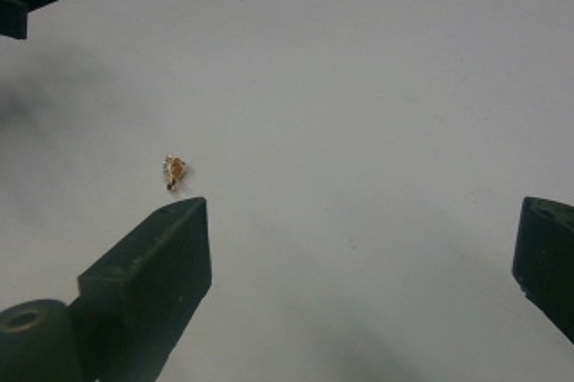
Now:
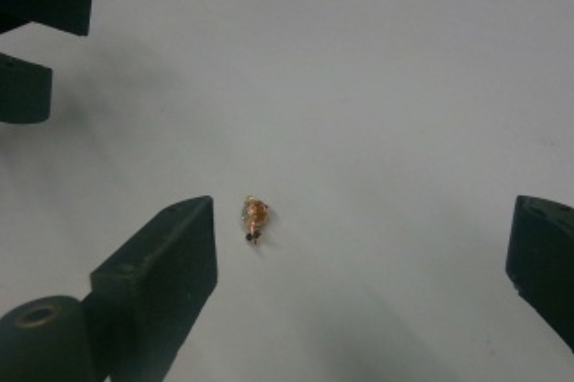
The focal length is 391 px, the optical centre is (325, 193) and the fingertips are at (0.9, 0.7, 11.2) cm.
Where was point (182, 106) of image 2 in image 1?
[116, 96]
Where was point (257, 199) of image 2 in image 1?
[176, 157]
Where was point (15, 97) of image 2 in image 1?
out of view
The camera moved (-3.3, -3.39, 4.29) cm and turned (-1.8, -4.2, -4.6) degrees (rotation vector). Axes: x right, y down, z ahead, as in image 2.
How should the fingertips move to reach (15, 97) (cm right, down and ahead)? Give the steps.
In image 1: out of view, so can't triangulate
Depth ≈ 14.0 cm
Right of the camera = (x - centre x) × depth / focal length = (15 - 325) × 14.0 / 391 = -11.1 cm
Down from the camera = (y - centre y) × depth / focal length = (97 - 193) × 14.0 / 391 = -3.4 cm
From the fingertips = (right, down, depth) - fingertips = (-11.1, -3.4, 14.0) - (0.9, 0.7, 11.2) = (-12.0, -4.1, 2.8) cm
Between the fingers? no
